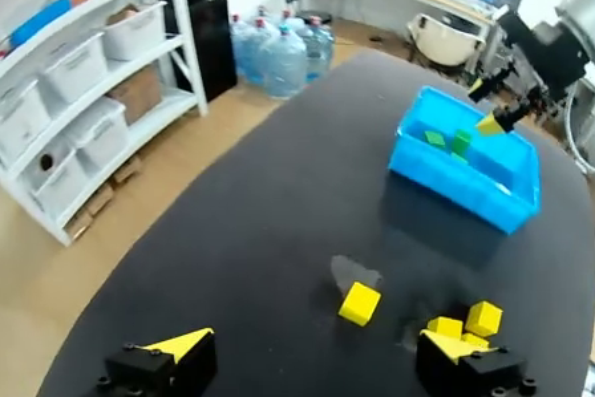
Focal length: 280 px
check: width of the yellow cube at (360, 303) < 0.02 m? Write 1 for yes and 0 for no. 0
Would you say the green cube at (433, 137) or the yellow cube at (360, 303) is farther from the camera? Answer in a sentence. For the green cube at (433, 137) versus the yellow cube at (360, 303), the deeper object is the green cube.
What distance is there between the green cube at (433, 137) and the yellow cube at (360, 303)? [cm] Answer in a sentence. In the real scene, the green cube at (433, 137) and the yellow cube at (360, 303) are separated by 28.7 cm, point to point.
